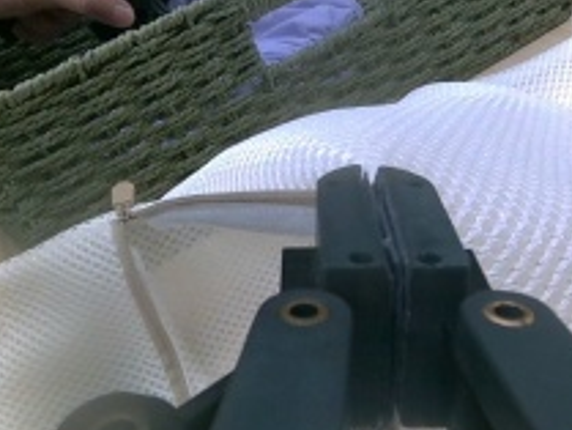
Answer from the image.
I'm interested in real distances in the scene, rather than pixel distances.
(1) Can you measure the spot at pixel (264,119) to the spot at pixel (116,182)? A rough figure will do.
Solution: approx 8 centimetres
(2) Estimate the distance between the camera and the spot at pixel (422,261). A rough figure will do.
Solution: 8 centimetres or so.
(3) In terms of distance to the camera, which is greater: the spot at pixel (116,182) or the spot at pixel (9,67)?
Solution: I'd go with the spot at pixel (9,67).
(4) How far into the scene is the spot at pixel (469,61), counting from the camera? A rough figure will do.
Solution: It's roughly 37 centimetres from the lens.
